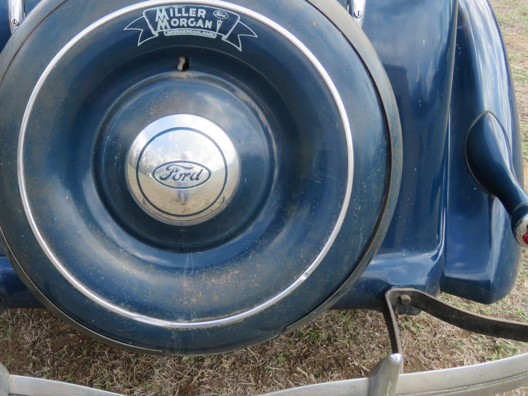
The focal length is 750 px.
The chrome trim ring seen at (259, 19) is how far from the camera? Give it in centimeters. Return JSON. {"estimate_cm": 121.9}
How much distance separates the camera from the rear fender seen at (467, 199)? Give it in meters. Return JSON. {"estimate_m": 1.527}
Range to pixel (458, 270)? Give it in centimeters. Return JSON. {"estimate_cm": 151.0}
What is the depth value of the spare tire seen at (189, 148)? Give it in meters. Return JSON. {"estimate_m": 1.258}
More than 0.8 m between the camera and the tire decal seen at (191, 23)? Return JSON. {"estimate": true}
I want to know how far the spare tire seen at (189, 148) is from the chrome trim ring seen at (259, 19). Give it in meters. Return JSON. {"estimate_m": 0.240}
